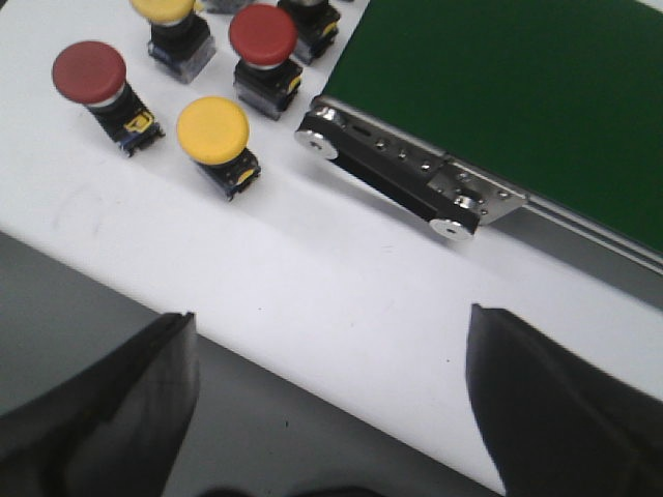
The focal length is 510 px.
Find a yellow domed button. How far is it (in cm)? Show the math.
Position in the image: (212, 124)
Edges: (177, 130), (248, 130)
Apparent size = 248 - 177 = 71 px
Actual size: about 3.6 cm
Depth = focal length * actual size / apparent size = 510 * 3.6 / 71 = 25.9 cm
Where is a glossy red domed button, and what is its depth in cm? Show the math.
Position in the image: (88, 69)
Edges: (52, 72), (125, 72)
Apparent size = 125 - 52 = 73 px
Actual size: about 3.7 cm
Depth = focal length * actual size / apparent size = 510 * 3.7 / 73 = 25.8 cm
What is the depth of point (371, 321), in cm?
32.5
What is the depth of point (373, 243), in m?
0.34
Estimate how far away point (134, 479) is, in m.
0.08
